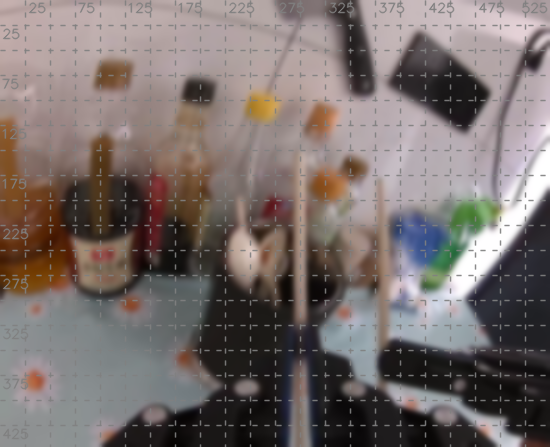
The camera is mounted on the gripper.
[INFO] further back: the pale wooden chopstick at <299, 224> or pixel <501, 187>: pixel <501, 187>
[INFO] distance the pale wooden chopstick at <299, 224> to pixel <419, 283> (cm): 47.3
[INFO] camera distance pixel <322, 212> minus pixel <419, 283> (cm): -19.8
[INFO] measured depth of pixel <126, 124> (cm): 23.4
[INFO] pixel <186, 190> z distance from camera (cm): 30.4
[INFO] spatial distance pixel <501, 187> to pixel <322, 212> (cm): 47.8
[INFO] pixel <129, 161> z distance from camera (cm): 27.9
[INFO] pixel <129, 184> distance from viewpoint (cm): 29.0
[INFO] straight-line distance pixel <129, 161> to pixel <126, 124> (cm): 5.4
